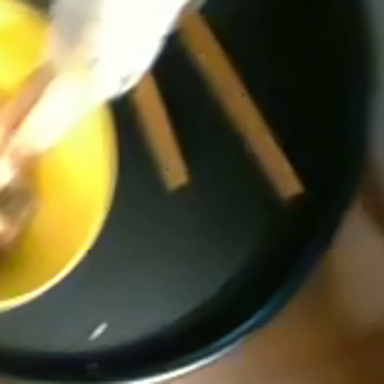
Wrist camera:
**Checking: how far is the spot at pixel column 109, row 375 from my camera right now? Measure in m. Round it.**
0.33 m

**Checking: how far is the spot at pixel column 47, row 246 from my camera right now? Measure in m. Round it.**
0.30 m

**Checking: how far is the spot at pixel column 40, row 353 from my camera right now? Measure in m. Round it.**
0.33 m

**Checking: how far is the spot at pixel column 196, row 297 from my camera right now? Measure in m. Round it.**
0.38 m

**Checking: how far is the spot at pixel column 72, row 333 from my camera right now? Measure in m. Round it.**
0.34 m

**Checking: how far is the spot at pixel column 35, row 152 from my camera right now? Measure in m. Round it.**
0.31 m

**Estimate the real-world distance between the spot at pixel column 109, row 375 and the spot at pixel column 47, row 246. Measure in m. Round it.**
0.07 m

